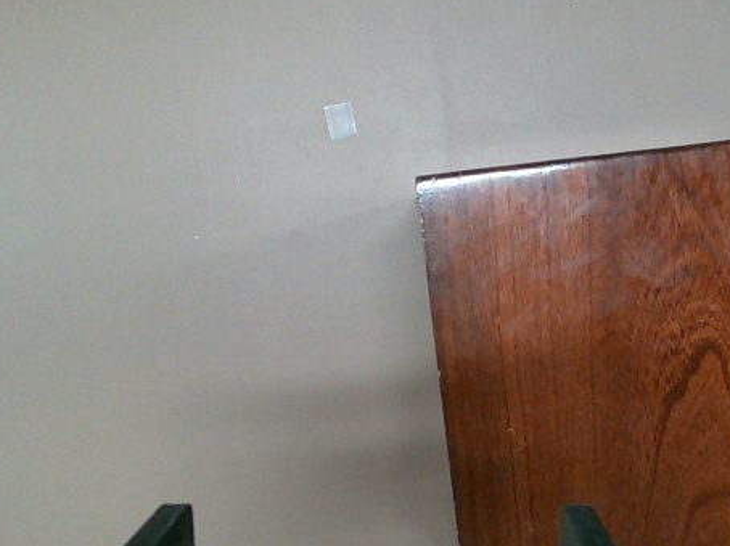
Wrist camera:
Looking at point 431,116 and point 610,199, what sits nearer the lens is point 610,199.
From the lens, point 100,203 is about 578 millimetres away.
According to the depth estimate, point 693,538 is 349 millimetres from the camera.
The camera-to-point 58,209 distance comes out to 581 millimetres.
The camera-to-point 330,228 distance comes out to 563 millimetres.
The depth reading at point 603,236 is 341 millimetres.
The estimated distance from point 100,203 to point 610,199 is 443 millimetres.
